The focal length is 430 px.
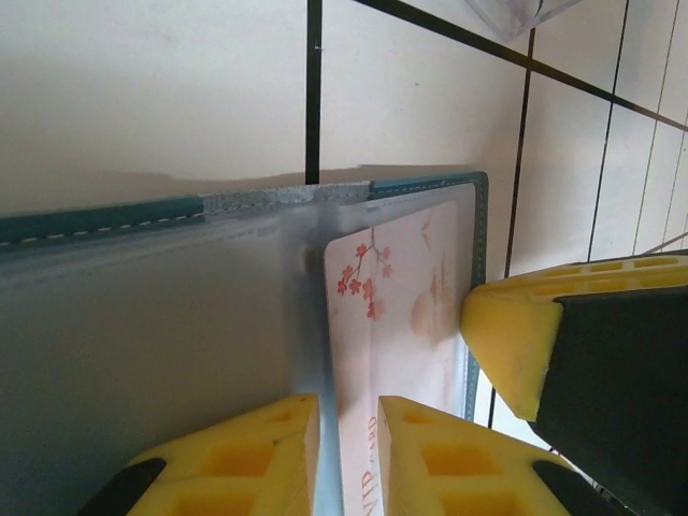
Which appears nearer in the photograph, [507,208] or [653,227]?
[507,208]

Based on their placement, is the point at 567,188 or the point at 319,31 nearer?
the point at 319,31

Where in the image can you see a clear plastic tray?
(515, 12)

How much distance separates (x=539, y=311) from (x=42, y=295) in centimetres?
10.3

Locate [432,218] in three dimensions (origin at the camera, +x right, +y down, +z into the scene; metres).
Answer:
(0.026, -0.012, 0.122)

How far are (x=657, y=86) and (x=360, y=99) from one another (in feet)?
0.900

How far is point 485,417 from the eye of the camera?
179 millimetres

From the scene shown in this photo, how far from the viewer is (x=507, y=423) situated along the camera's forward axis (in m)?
0.197

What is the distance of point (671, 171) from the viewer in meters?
0.344

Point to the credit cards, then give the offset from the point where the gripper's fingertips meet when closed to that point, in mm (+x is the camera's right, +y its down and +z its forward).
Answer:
[397,312], offset (13, -20, 19)

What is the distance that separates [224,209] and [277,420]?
41 mm

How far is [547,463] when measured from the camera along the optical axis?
6.3 cm

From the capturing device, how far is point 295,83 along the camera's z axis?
0.285 feet

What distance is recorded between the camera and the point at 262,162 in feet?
0.279

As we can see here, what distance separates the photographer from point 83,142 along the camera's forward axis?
63 mm

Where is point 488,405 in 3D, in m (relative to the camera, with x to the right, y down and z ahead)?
(0.062, 0.062, 0.179)

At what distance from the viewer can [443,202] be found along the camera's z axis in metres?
0.127

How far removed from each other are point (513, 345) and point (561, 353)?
0.52 inches

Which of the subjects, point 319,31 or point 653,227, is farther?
point 653,227
